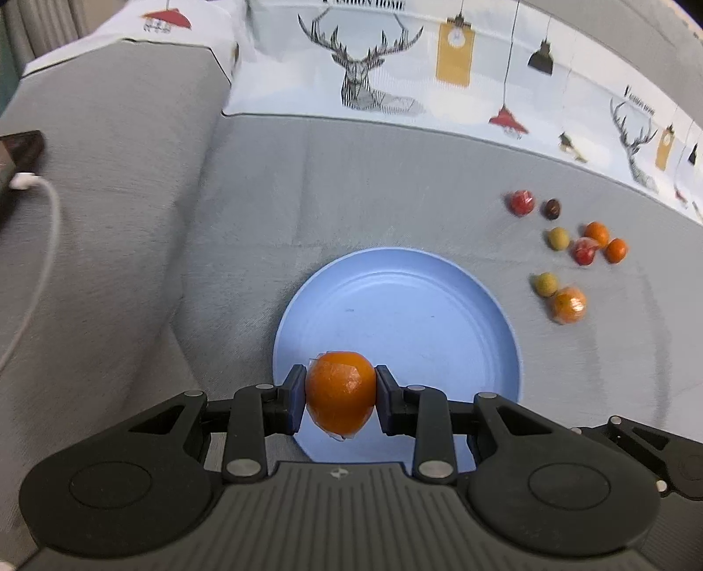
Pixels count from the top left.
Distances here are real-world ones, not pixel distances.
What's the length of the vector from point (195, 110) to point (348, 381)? I get 264 mm.
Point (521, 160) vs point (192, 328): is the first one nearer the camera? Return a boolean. false
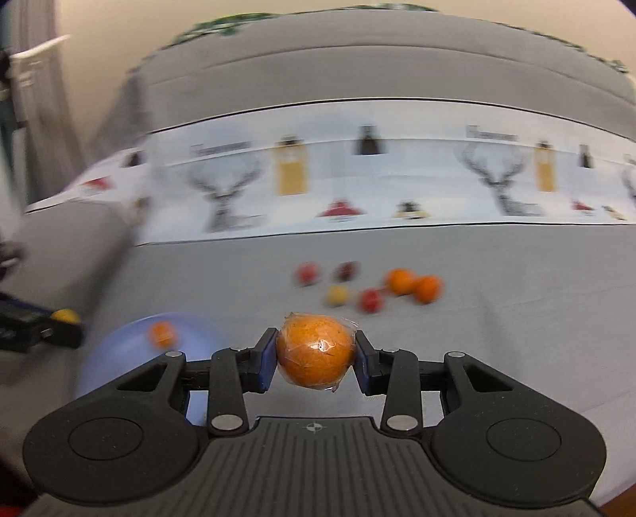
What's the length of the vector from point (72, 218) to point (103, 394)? I get 534 mm.
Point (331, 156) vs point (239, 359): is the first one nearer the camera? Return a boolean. false
